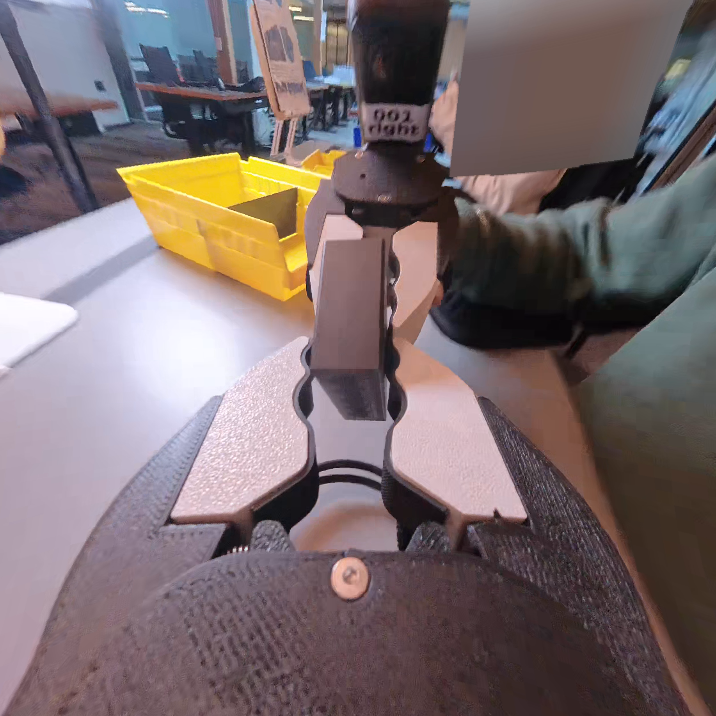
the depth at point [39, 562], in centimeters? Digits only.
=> 17.7
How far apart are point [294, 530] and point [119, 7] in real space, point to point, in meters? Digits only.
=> 6.797
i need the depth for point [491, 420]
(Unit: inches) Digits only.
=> 3.4
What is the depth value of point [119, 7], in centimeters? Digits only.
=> 409.4
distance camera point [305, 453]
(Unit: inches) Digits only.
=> 2.9
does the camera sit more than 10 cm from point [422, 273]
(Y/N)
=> Y.
